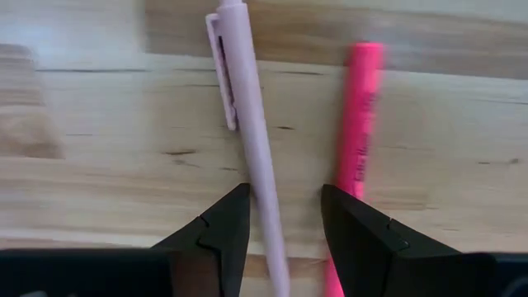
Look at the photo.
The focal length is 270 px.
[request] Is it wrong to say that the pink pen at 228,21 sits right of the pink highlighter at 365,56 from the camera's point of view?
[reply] yes
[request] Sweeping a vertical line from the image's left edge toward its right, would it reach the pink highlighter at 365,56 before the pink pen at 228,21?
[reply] no
